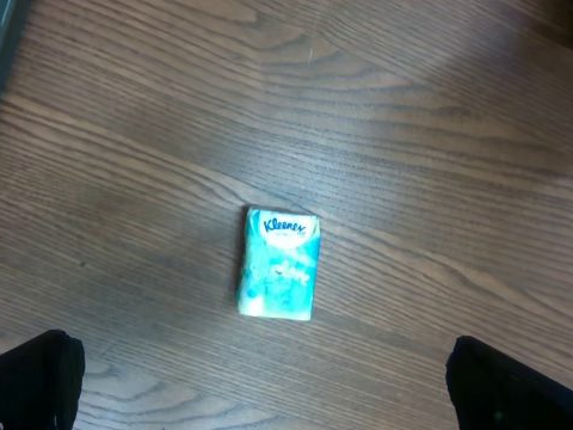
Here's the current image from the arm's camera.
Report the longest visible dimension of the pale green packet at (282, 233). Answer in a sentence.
It's 7.2 centimetres long.
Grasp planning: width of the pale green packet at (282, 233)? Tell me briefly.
About 5.0 centimetres, judging by the image.
